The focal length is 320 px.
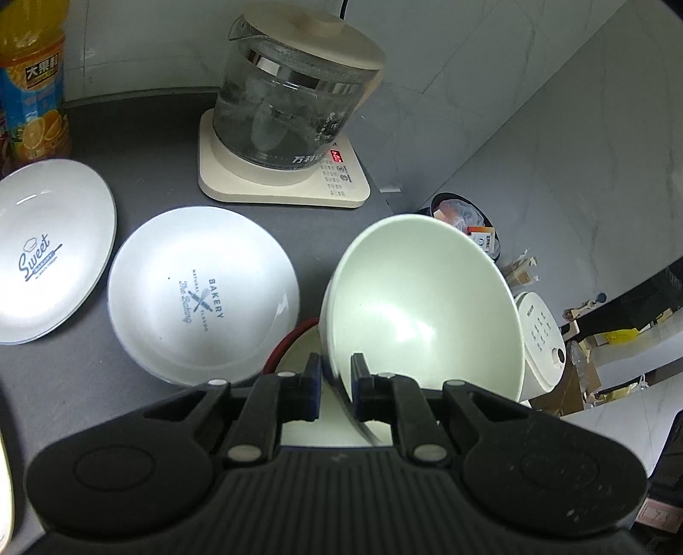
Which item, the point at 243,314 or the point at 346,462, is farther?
the point at 243,314

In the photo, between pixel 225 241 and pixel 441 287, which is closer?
pixel 441 287

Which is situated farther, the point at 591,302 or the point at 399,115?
the point at 591,302

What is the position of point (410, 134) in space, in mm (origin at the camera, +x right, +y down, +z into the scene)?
(164, -332, 648)

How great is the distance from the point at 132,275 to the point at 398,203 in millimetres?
841

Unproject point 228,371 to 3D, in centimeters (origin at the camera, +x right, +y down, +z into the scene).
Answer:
(-9.2, 7.5, 25.0)

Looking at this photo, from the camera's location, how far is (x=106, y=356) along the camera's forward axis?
21.2 cm

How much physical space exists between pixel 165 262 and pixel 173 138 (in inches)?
7.52

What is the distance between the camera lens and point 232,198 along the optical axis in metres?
0.319

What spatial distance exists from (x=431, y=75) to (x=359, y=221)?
34.7cm

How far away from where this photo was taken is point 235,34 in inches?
8.36

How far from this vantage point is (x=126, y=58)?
0.241m

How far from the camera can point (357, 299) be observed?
0.209m

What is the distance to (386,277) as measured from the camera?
0.705 ft

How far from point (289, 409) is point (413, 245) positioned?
14.1 centimetres

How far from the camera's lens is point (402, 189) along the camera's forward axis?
0.888 meters

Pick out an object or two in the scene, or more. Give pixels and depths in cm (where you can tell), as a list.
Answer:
- plain white bowl [423, 308]: 22.7 cm
- red-rimmed dish [295, 342]: 20.9 cm
- dark grey countertop [150, 141]: 32.2 cm
- glass kettle [295, 98]
- orange juice bottle [32, 86]

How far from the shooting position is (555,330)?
556mm
